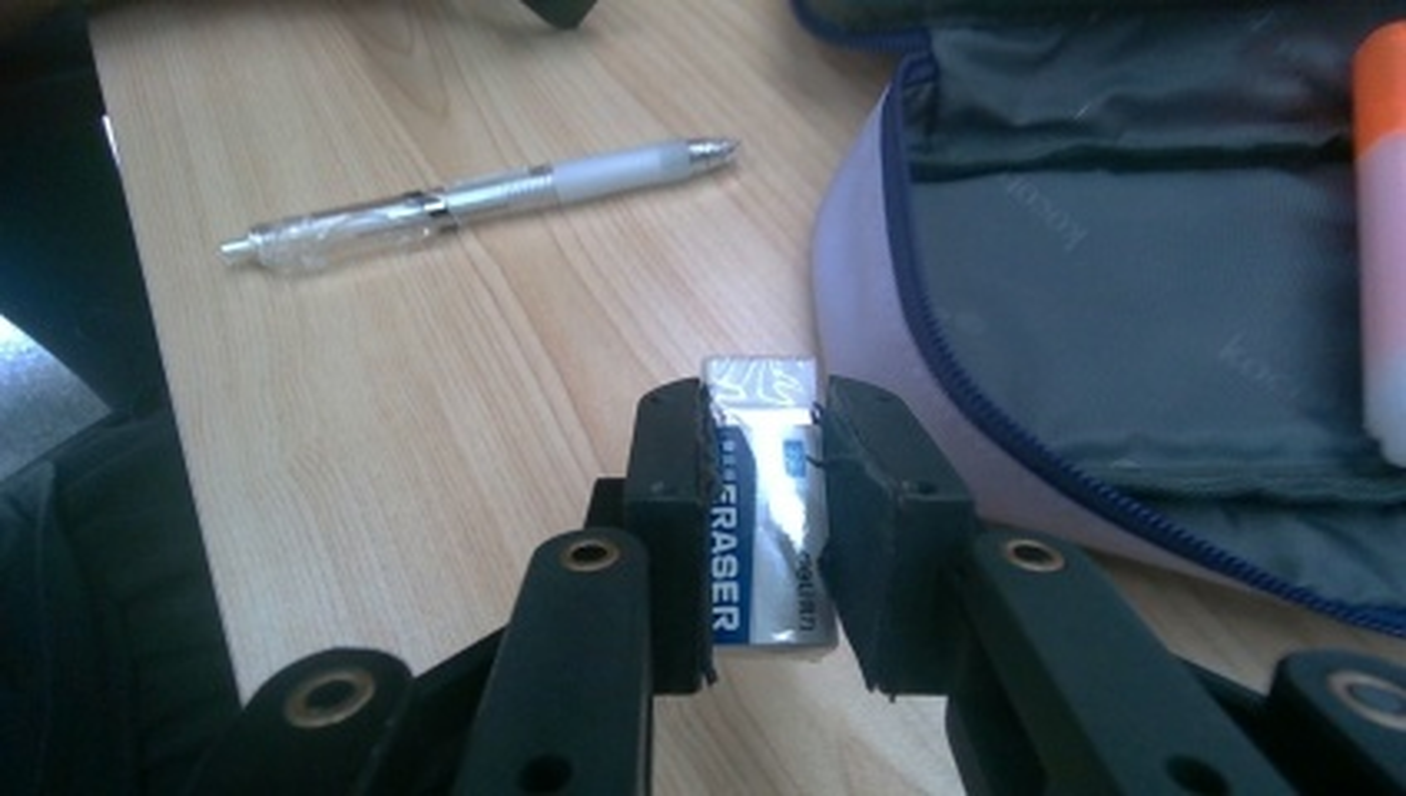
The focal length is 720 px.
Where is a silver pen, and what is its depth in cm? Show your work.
Pixel: (306, 240)
Endpoints: (226, 260), (734, 150)
Size in the image = sqrt((734 - 226)^2 + (260 - 150)^2) = 520 px
Real size ≈ 14.6 cm
Depth = focal length * real size / size in the image = 720 * 14.6 / 520 = 20.2 cm
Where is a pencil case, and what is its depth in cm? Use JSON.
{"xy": [1086, 223], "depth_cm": 18.1}
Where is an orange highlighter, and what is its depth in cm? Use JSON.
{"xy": [1374, 207], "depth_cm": 16.0}
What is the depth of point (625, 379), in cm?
17.6
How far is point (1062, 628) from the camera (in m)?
0.06
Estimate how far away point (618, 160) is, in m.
0.20
